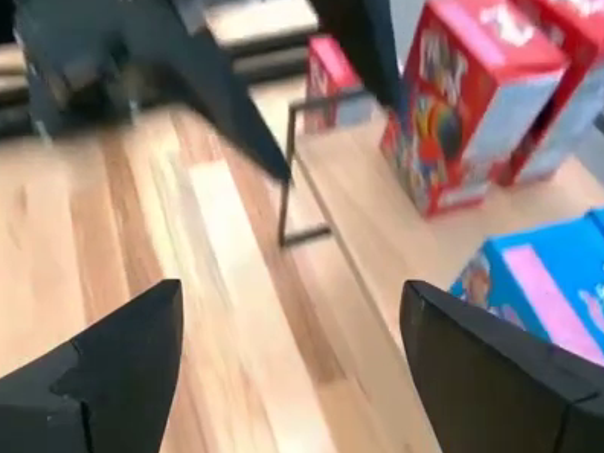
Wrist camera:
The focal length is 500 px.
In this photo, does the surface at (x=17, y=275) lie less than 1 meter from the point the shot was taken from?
Yes.
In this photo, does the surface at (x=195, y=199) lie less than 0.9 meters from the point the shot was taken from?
Yes.
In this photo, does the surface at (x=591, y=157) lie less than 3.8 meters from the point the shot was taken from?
Yes.
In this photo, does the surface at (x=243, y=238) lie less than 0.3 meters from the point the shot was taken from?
No.
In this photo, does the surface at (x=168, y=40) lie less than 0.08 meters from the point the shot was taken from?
No.
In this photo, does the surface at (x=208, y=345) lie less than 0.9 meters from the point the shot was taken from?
Yes.
